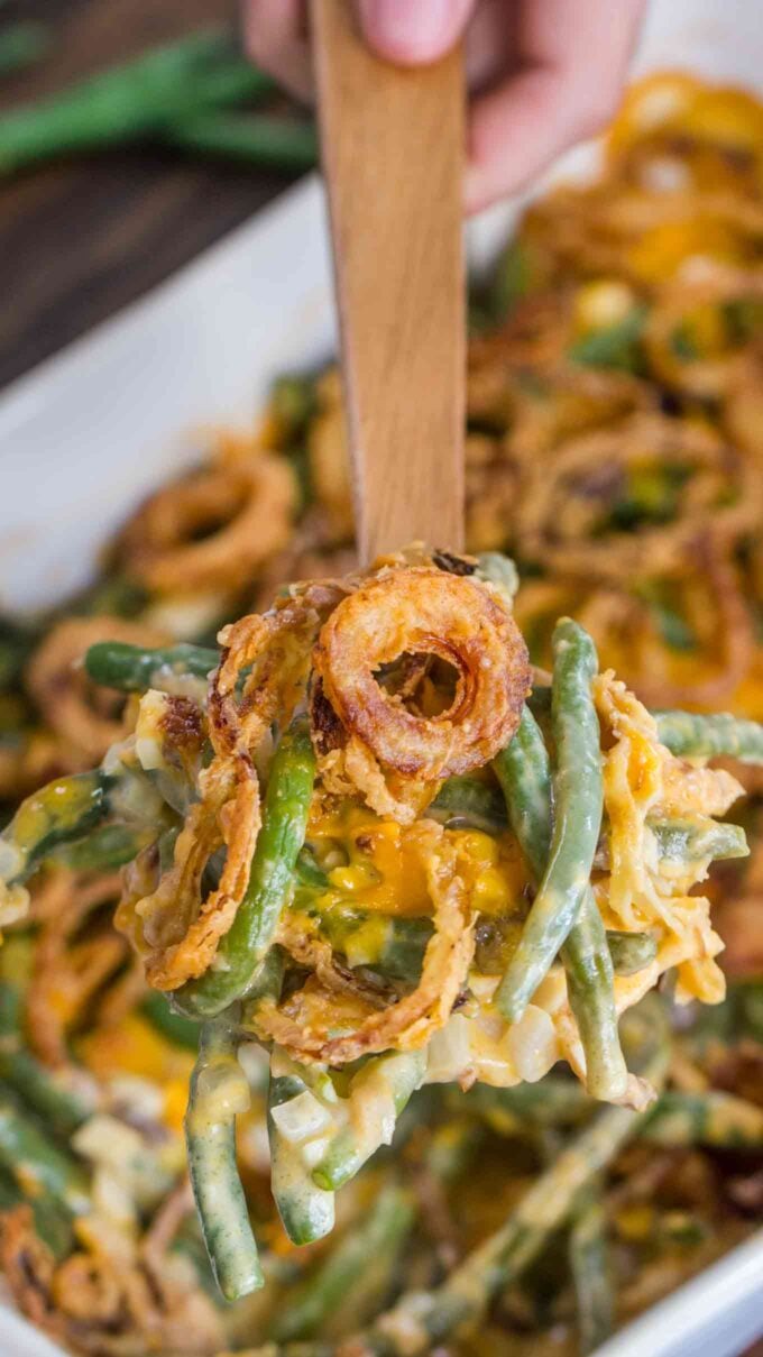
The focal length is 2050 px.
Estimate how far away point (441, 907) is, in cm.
31.1
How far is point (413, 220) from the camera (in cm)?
41.4
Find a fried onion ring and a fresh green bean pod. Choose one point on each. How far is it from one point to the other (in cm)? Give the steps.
Fried onion ring: pixel (221, 794), depth ≈ 31.6 cm
Fresh green bean pod: pixel (587, 928), depth ≈ 31.6 cm
Difference in the image plane ≈ 6.0 cm
Depth difference = 31.6 - 31.6 = 0.0 cm
Total distance = sqrt(difference in the image plane^2 + depth difference^2) = sqrt(6.0^2 + 0.0^2) = 6.0 cm
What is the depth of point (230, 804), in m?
0.311
